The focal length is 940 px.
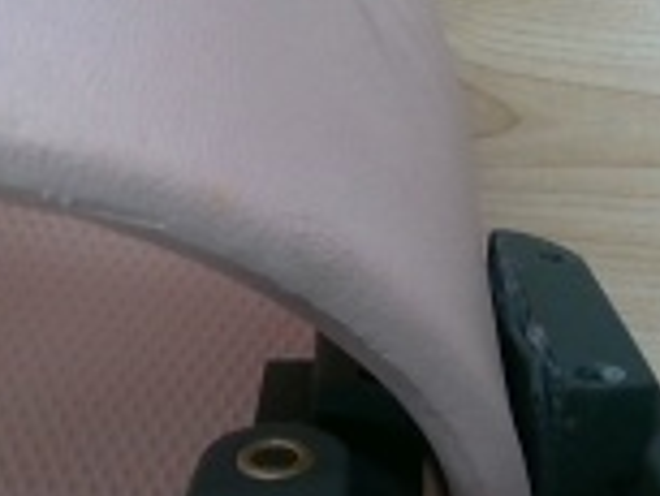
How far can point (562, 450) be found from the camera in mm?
75

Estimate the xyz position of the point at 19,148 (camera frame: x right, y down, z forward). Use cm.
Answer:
(-2.0, -0.7, 6.3)

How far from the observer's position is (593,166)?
172 millimetres

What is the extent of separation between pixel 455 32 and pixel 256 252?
136 mm

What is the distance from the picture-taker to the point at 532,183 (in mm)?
172

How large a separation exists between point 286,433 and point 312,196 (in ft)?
0.07

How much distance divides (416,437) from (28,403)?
9.7 centimetres

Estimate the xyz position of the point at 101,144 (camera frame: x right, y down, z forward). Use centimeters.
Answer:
(-1.5, -0.7, 6.5)

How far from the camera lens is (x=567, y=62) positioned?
18.4 centimetres

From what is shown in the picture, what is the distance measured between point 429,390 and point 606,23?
0.442ft

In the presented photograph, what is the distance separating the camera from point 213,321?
15.9 centimetres

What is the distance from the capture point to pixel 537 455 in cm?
7.7

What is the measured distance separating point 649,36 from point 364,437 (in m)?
0.13

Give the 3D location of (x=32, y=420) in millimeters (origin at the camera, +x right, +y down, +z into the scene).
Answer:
(-49, 28, 155)

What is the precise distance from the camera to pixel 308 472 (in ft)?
0.23

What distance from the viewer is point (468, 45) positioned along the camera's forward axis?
0.19 metres

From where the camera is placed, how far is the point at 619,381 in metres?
0.07
